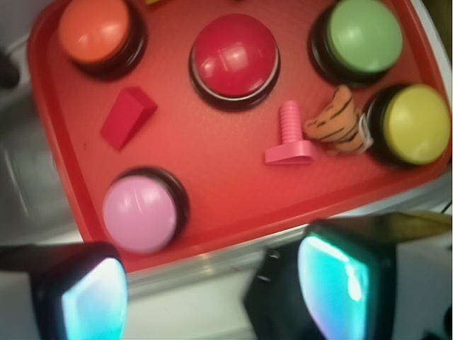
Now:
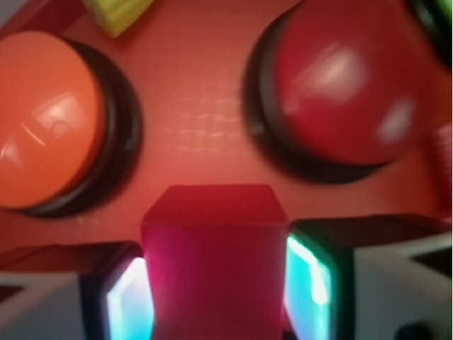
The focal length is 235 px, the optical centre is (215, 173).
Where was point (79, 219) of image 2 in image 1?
[99, 83]
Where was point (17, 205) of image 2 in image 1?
[77, 60]
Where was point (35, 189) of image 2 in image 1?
[88, 56]
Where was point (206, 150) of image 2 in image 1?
[167, 74]
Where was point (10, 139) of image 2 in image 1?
[86, 33]
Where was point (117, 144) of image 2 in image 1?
[128, 52]
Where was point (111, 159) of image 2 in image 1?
[122, 58]
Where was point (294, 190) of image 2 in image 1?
[201, 110]
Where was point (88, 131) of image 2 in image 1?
[117, 40]
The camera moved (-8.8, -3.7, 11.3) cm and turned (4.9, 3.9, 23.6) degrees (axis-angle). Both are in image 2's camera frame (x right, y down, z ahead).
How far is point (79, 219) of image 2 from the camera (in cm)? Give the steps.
Match in image 1: (99, 83)
Lens distortion: small
Without the rotation = (99, 83) rotated by (-4.9, -3.9, -23.6) degrees = (58, 159)
Shift in y = 159 - 219 = -60 px
Pixels from centre = 159 - 173 = -14 px
Depth = (focal length * move down - pixels from centre * move ahead) / shift = (235 * (-3.7) - (-14) * 11.3) / (-60) = (-869.5 - (-158.2)) / (-60) = -711.3 / (-60) = 11.9 cm
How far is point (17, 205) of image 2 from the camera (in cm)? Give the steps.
Match in image 1: (77, 60)
Lens distortion: too large to triangulate
Depth by eye ≈ 8.4 cm
